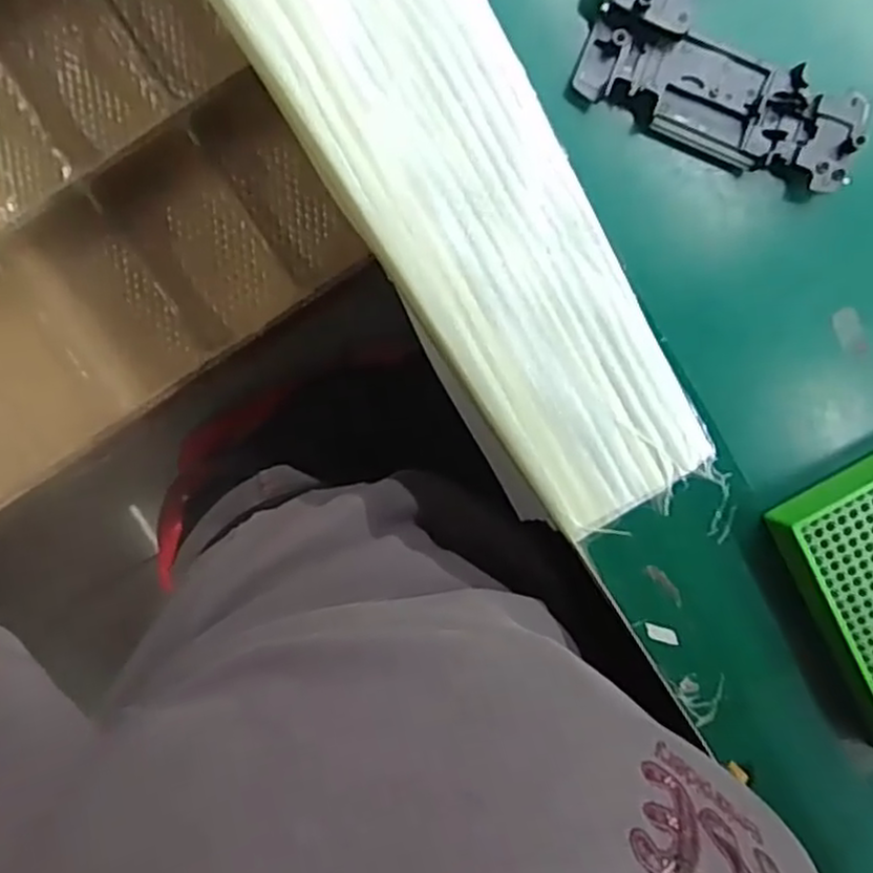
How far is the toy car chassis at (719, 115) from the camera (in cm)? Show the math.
Edge pixels: (578, 58), (859, 150)
Physical size ~ 12.8 cm
Size in the image = sqrt((859 - 578)**2 + (150 - 58)**2) = 296 px
Focal length ~ 740 px
Depth = focal length * physical size / size in the image = 740 * 12.8 / 296 = 32.0 cm
